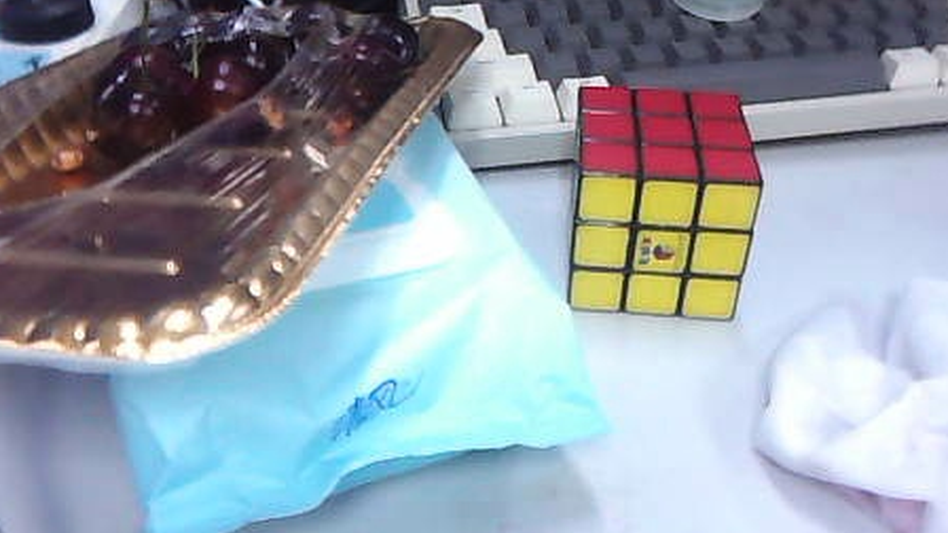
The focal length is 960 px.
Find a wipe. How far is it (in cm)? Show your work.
Position in the image: (426, 347)
Edges: (113, 388), (536, 271)
Apparent size = √((536 - 113)² + (388 - 271)²) = 439 px
Actual size ≈ 11.0 cm
Distance = focal length · actual size / apparent size = 960 · 11.0 / 439 = 24.1 cm
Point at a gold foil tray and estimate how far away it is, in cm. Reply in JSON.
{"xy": [153, 265], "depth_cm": 18.9}
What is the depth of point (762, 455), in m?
0.28
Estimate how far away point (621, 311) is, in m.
0.33
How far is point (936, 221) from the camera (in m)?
0.37
